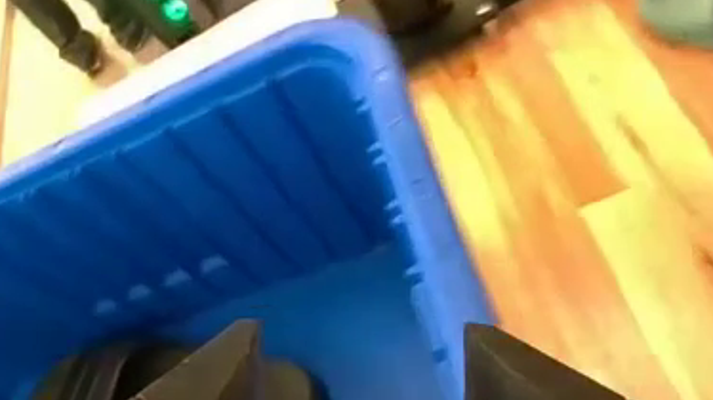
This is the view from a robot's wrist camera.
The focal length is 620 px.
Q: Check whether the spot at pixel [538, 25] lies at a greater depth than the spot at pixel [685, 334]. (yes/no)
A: yes
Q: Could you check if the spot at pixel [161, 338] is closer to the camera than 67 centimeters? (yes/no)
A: yes
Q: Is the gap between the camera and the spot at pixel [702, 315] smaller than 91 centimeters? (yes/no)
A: yes
